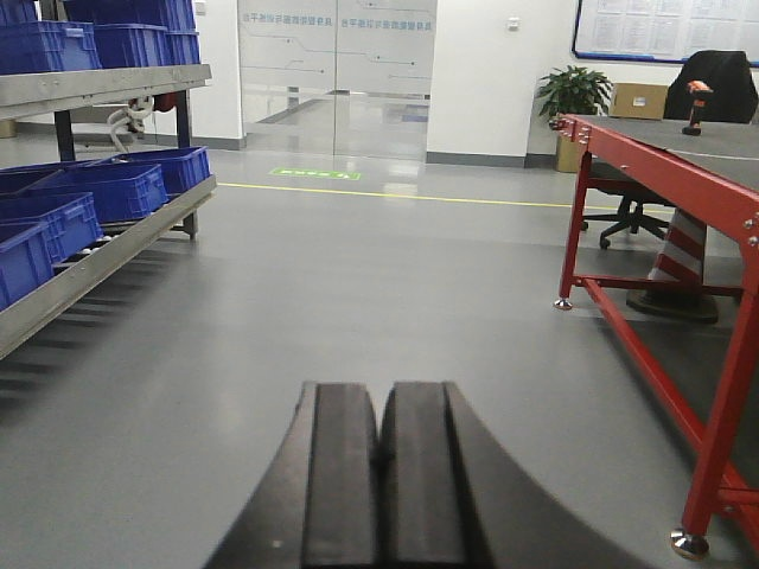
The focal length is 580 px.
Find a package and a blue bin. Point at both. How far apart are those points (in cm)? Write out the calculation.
Package: at (633, 100), depth ≈ 278.2 cm
Blue bin: at (25, 261), depth ≈ 142.7 cm
Gap in the image plane ≈ 219.3 cm
Depth gap = 278.2 - 142.7 = 135.5 cm
Distance = √(gap in the image plane² + depth gap²) = √(219.3² + 135.5²) = 257.8 cm
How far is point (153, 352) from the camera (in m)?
1.863
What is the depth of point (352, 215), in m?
3.880
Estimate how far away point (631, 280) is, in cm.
260.3
